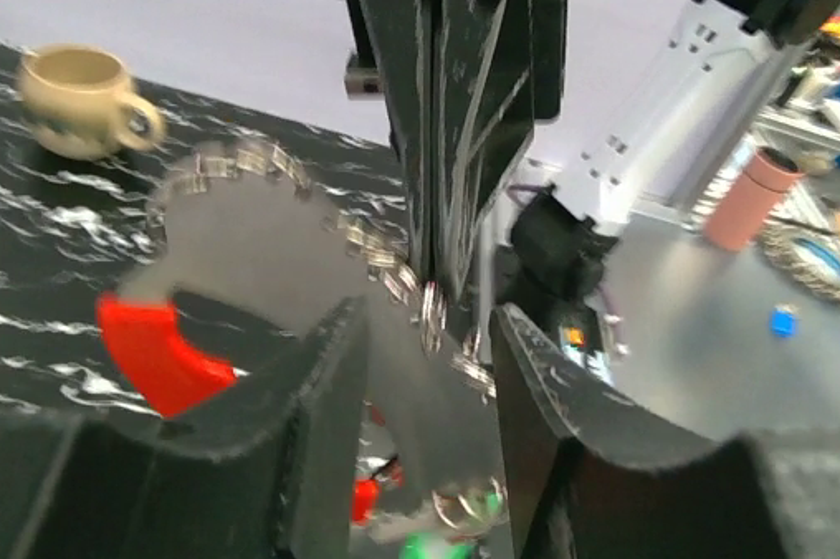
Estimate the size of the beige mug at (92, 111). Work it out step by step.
Real span: about 11.6 cm
Edge pixels: (80, 45), (101, 157)
Span in pixels = sqrt((101 - 80)^2 + (157 - 45)^2) = 114 px
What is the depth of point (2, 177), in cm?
59.5
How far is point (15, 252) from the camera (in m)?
0.54
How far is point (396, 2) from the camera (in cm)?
17.5
